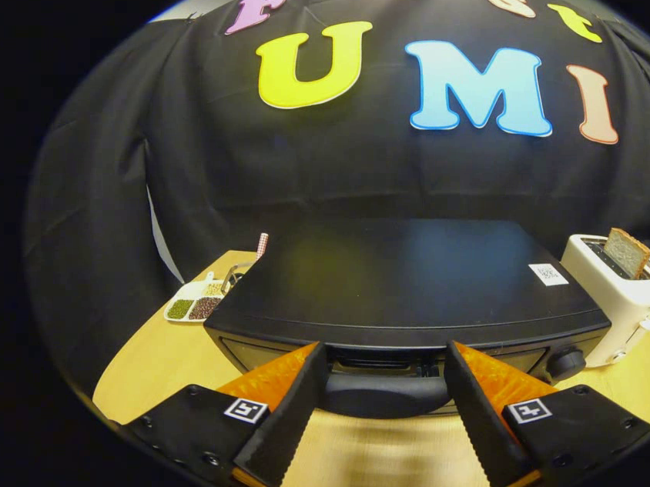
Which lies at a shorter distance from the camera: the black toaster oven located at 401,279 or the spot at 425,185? The black toaster oven located at 401,279.
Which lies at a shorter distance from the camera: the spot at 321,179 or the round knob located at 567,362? The round knob located at 567,362.
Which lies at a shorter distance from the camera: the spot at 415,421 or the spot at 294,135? The spot at 415,421.
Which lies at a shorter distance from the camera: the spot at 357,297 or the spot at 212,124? The spot at 357,297.
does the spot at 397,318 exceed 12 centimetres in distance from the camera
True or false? True.
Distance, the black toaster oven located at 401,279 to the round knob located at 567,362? Approximately 16.4 centimetres.
